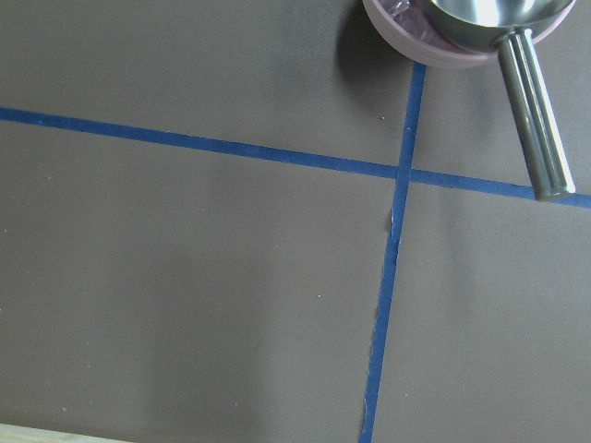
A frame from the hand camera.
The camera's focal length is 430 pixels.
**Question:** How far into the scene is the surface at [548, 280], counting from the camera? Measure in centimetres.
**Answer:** The camera is 33.4 centimetres from the surface at [548, 280].

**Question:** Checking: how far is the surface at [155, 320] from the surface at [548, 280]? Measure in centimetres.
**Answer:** Close to 30.8 centimetres.

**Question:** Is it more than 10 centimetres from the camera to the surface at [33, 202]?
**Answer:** yes

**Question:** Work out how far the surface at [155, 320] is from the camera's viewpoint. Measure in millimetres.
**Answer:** About 331 millimetres.

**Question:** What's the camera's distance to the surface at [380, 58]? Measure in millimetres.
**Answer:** It's about 339 millimetres away.

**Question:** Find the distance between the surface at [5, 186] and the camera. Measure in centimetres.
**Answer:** Somewhere near 33.4 centimetres.

